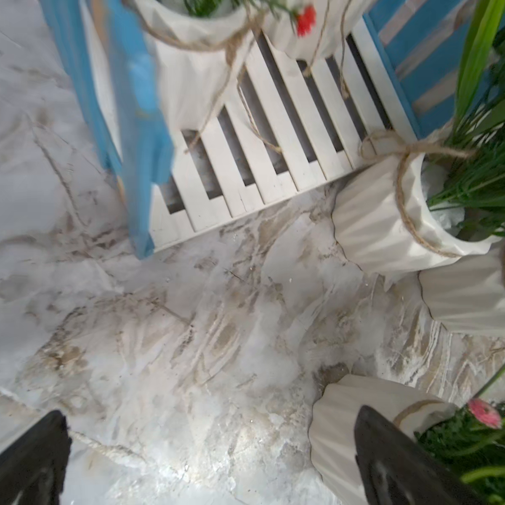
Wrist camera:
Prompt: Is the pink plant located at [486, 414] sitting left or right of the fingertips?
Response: Right, no doubt.

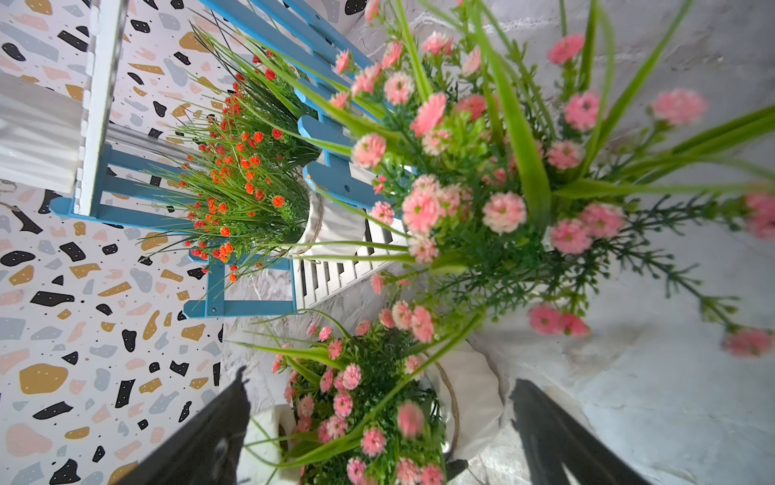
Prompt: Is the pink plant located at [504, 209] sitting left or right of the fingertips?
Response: Right, no doubt.

